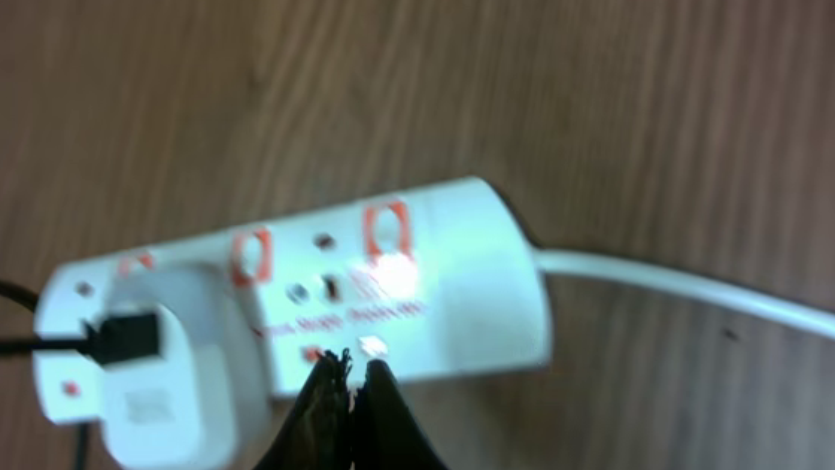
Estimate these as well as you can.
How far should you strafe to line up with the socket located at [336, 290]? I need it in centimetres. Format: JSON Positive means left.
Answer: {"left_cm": 1.0}
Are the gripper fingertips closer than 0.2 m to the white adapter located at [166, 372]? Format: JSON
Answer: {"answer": true}
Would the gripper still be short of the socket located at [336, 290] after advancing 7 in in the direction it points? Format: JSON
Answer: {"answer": false}
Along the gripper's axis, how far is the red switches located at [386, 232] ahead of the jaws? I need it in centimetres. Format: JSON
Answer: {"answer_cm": 8.7}
